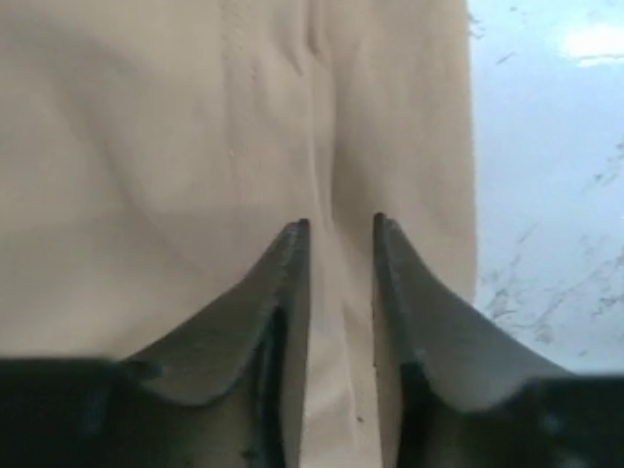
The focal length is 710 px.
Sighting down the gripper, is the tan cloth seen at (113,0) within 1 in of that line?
No.

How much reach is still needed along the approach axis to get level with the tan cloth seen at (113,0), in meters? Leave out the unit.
0.069

